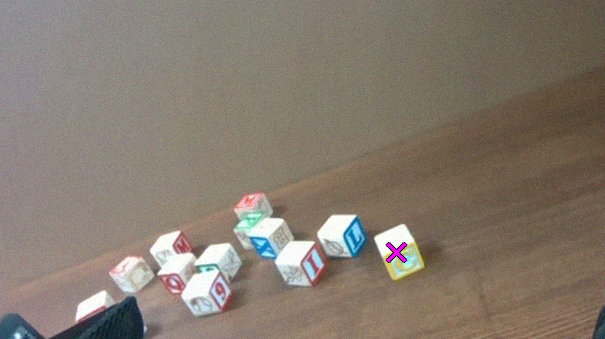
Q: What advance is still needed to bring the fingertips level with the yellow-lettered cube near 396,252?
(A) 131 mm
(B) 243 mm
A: (B)
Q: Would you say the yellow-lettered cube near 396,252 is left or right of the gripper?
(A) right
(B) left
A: (A)
